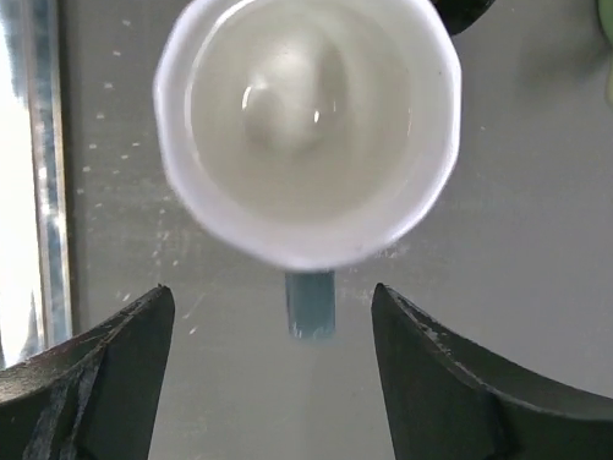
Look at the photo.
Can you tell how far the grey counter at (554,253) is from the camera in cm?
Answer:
26.9 centimeters
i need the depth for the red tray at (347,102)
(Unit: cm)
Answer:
This image doesn't seem to have a red tray in it.
